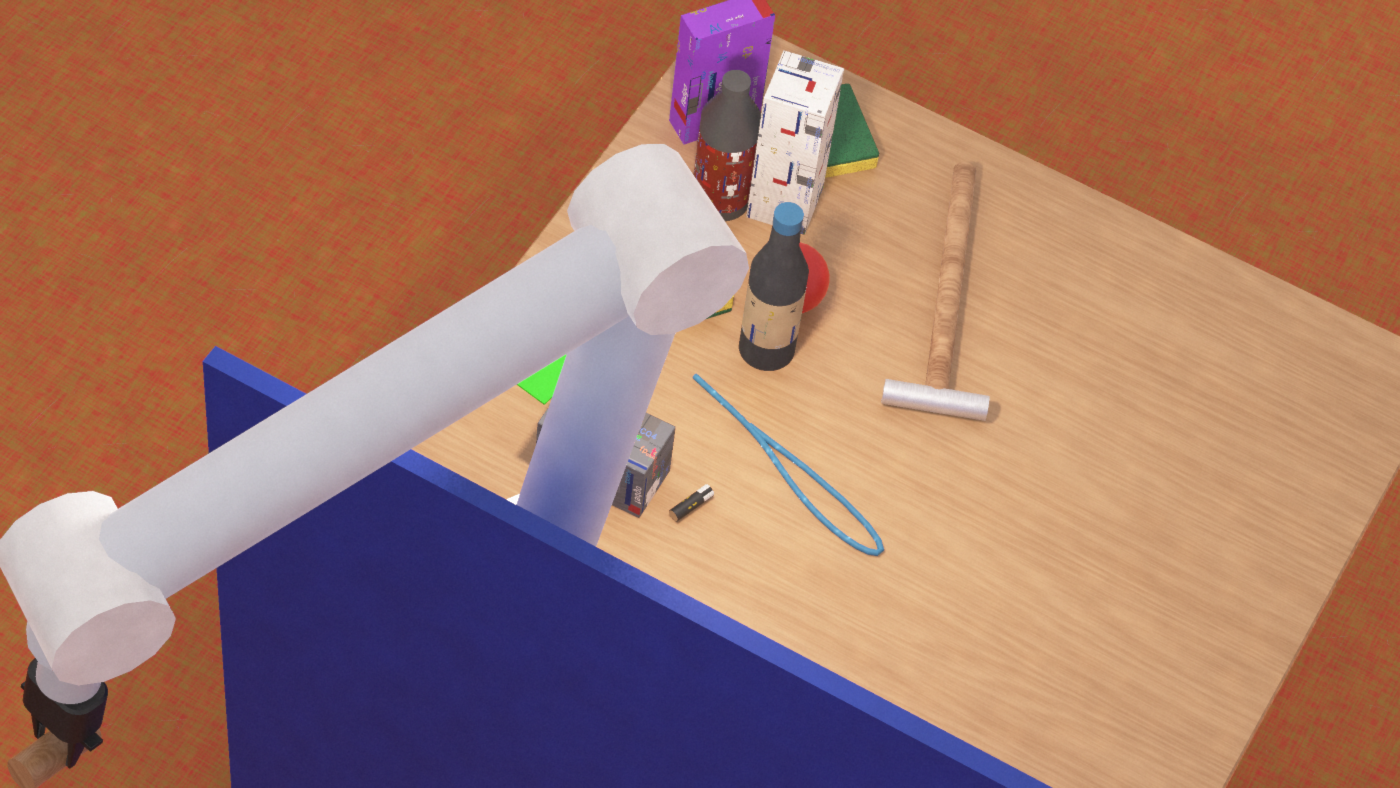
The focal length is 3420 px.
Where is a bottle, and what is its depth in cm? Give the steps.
Position in the image: (728, 145)
Edges: (698, 140), (755, 148)
Size in the image = sqrt((755 - 698)^2 + (148 - 140)^2) = 58 px
Real size: about 6.0 cm
Depth = focal length * real size / size in the image = 3420 * 6.0 / 58 = 353.8 cm
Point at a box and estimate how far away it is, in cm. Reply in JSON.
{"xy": [717, 54], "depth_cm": 365.6}
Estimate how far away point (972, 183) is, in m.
3.737
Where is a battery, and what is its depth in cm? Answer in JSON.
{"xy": [691, 502], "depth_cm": 347.7}
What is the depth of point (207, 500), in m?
2.820
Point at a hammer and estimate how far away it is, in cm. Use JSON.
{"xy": [945, 318], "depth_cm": 362.2}
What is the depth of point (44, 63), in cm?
464.9
